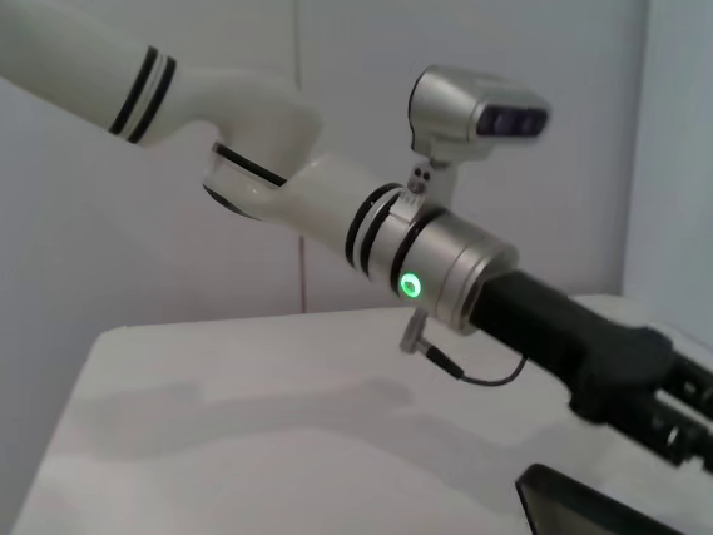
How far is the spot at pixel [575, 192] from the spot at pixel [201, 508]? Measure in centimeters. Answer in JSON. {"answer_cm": 53.1}
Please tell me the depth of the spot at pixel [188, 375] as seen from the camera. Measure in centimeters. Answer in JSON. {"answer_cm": 63.1}
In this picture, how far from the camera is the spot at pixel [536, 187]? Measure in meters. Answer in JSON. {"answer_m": 0.800}
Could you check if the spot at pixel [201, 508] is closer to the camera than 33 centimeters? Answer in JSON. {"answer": false}
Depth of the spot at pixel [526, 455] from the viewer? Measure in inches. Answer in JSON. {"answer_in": 19.1}
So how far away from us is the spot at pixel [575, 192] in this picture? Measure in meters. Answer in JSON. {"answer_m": 0.806}
